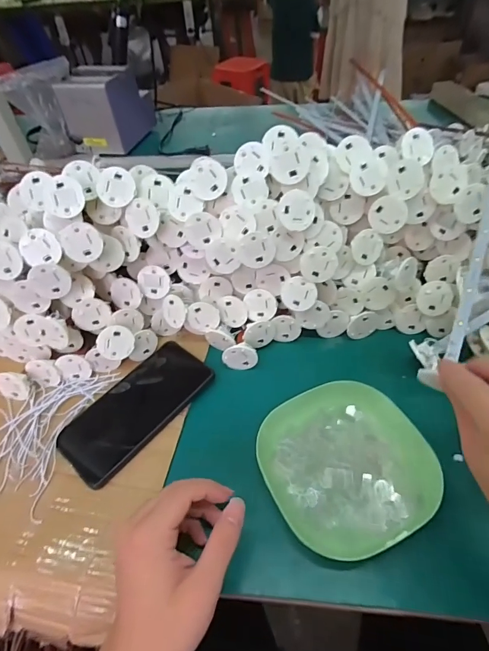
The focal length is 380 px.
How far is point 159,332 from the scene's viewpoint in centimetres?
46.9

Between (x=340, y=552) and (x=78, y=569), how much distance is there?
0.710ft

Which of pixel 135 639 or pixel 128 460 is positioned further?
pixel 128 460

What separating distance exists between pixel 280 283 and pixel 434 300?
175mm

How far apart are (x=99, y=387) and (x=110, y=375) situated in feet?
0.071

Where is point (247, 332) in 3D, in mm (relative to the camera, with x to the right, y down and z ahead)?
(4, 8, 428)

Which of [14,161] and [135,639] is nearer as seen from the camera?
[135,639]

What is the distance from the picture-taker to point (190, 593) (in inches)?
9.55

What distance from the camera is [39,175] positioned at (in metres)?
0.382

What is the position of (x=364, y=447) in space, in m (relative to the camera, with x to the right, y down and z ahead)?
(0.114, 0.116, 0.358)

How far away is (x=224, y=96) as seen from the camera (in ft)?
7.115

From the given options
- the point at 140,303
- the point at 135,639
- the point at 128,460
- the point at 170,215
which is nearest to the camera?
the point at 135,639

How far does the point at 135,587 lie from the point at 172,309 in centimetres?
27.0

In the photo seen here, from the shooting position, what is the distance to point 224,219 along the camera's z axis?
1.276ft

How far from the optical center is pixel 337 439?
36.8 cm

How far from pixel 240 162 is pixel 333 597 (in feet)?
1.315

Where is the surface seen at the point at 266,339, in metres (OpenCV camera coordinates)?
(0.025, 0.016, 0.444)

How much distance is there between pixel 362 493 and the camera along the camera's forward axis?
33.0cm

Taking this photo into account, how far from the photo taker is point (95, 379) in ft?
1.417

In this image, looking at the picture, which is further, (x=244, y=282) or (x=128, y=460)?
(x=244, y=282)

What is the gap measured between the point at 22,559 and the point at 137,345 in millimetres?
221

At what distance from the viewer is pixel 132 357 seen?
440 millimetres

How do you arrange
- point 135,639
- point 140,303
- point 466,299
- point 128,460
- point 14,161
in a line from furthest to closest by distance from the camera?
point 14,161, point 140,303, point 128,460, point 466,299, point 135,639
